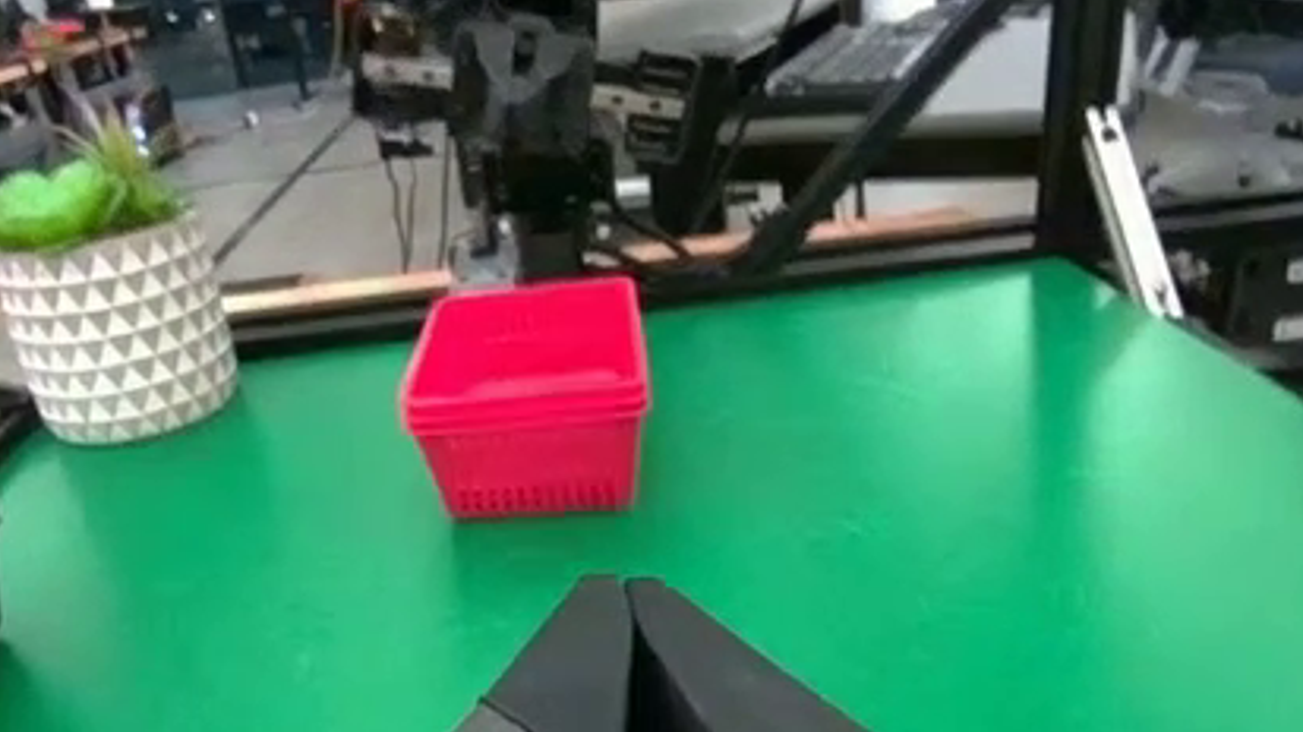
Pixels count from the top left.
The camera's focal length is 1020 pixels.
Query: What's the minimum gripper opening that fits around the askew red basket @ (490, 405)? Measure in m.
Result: 0.11 metres
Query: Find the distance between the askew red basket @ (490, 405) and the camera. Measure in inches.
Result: 18 inches
